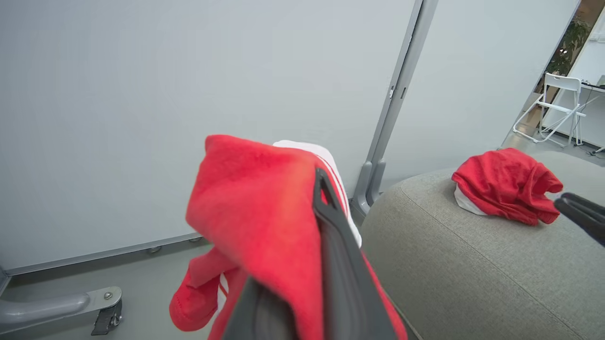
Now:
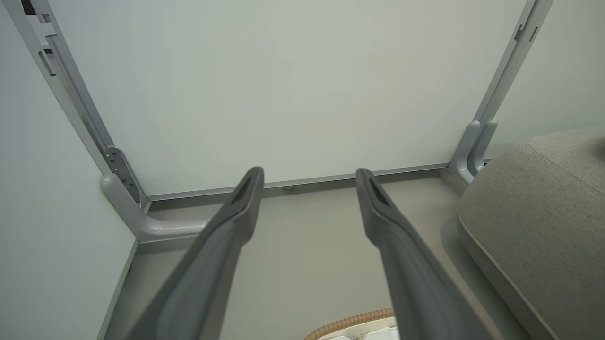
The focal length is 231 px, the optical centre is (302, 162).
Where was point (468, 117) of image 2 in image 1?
[361, 158]
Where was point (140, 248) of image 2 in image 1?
out of view
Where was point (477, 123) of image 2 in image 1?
[369, 163]
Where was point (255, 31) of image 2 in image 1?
[143, 86]
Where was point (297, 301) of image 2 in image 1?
out of view
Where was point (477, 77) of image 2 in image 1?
[363, 127]
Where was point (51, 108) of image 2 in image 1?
out of view
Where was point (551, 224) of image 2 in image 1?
[419, 257]
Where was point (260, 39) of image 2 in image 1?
[148, 93]
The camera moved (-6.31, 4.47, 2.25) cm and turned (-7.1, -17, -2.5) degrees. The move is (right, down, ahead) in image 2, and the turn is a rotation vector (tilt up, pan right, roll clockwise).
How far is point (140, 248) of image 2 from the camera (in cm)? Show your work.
Match in image 1: out of view, so can't triangulate
Depth by eye ≈ 55.8 cm
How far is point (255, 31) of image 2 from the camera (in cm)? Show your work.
Match in image 1: (143, 86)
Lens distortion: small
With the camera's turn undone = (143, 86) rotated by (7.1, 17, 2.5) degrees = (228, 61)
Parallax in y = 61 − 31 = 30 px
Pixels from centre = 61 − 162 = -101 px
Depth = (focal length × move down − pixels from centre × move ahead) ÷ parallax = (231 × 4.47 − (-101) × 2.25) ÷ 30 = (1032.57 − (-227.25)) ÷ 30 = 1259.82 ÷ 30 = 42.0 cm
